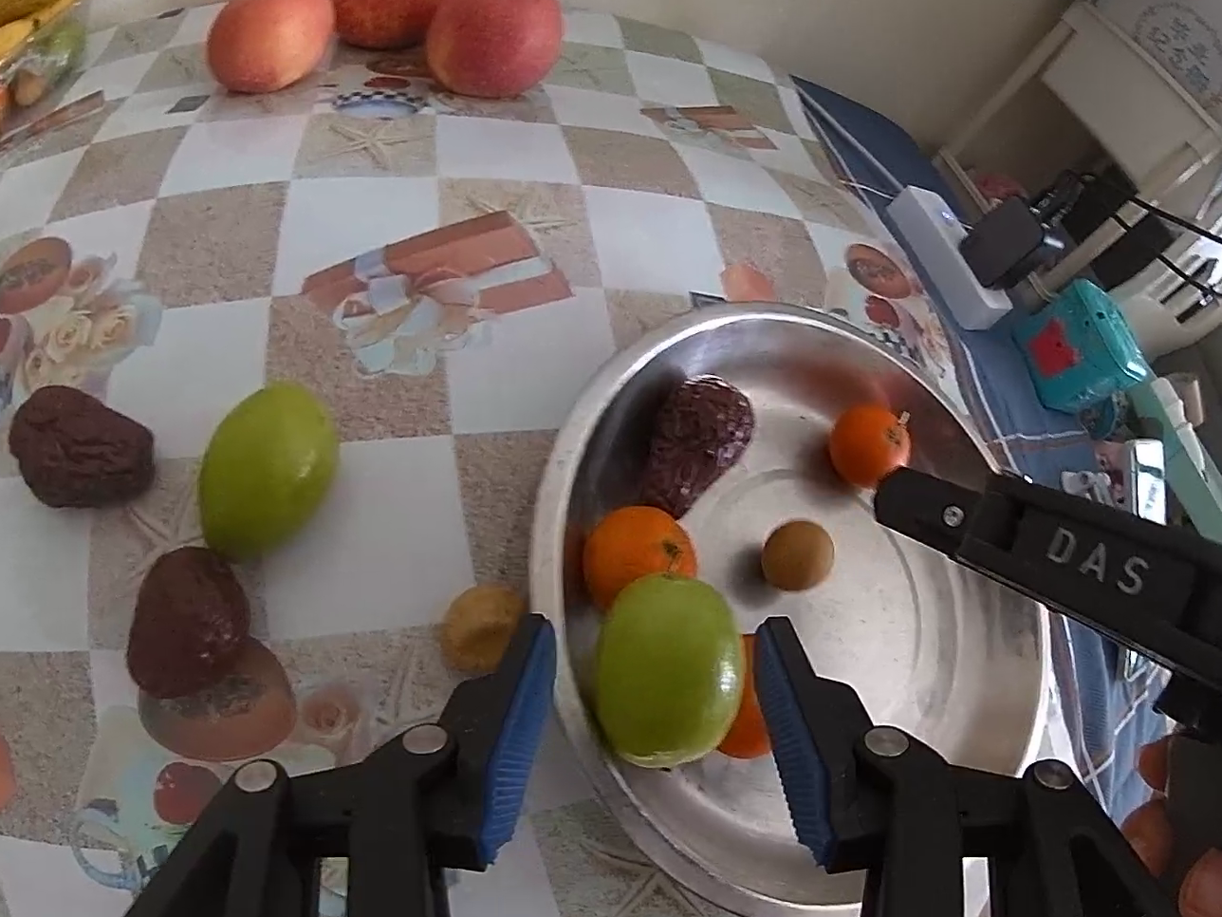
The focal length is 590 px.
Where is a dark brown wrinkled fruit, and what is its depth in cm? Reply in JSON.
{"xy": [188, 636], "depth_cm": 10.6}
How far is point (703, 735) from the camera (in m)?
0.126
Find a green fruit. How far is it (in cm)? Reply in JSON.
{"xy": [667, 648], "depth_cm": 12.7}
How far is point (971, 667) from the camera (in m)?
0.226
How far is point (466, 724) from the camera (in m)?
0.080
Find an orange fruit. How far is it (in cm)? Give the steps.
Pixel: (636, 542)
Endpoints: (582, 570), (685, 532)
Apparent size = √((685 − 582)² + (570 − 532)²) = 110 px
Real size ≈ 3.2 cm
Depth = focal length × real size / apparent size = 590 × 3.2 / 110 = 17.2 cm
